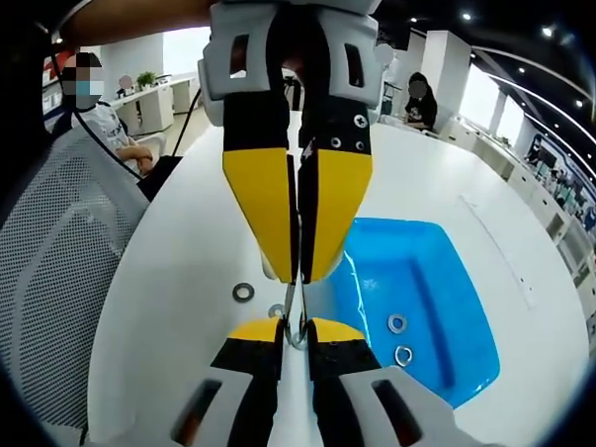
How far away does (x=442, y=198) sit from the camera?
0.33 metres

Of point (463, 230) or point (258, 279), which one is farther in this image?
point (463, 230)

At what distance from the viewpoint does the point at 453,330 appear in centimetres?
13.4

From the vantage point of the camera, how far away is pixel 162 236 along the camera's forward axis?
204 millimetres

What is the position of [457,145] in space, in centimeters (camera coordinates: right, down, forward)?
(243.6, -119.7, 236.2)

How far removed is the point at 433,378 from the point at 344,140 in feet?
0.65

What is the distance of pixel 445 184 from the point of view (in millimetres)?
383

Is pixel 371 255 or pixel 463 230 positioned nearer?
pixel 371 255

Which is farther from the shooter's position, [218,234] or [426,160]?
[426,160]

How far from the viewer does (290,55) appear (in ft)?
0.27

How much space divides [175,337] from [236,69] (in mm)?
183

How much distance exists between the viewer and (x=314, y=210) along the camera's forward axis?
0.07 meters

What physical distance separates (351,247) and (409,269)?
3.03 inches

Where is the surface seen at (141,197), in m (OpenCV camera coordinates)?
(-0.221, -0.037, 0.235)

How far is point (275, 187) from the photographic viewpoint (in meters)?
0.07

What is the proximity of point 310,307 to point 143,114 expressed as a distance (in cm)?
359.3

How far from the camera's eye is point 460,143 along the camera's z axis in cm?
229.1

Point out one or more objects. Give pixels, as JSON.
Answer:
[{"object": "mesh chair", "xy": [70, 260]}]
